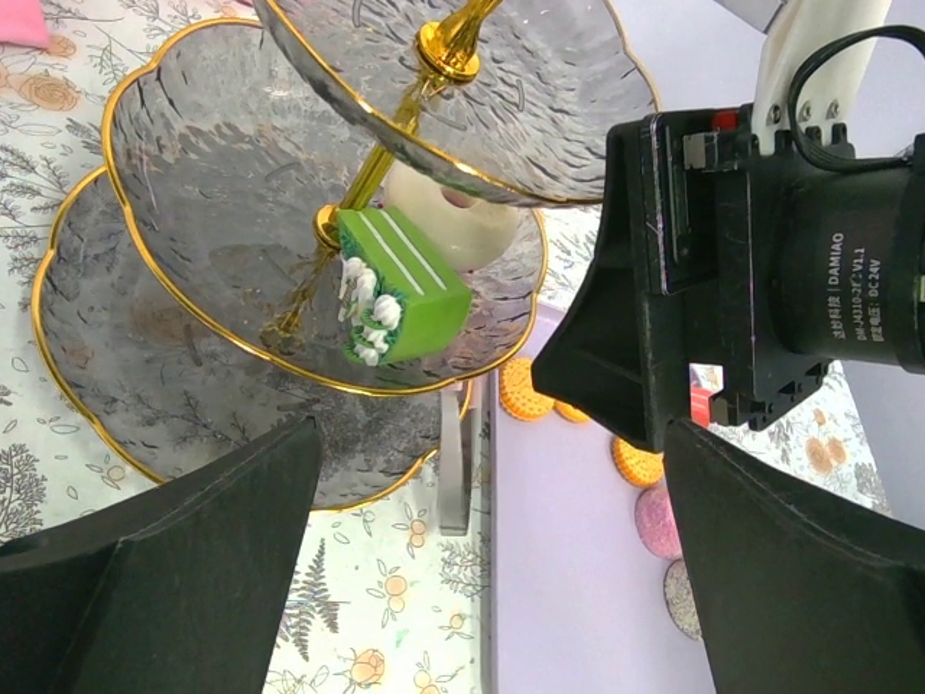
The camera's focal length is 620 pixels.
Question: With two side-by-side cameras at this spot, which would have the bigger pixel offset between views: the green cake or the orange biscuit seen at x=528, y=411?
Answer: the green cake

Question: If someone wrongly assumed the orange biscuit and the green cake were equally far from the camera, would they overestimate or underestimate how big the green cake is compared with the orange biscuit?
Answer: overestimate

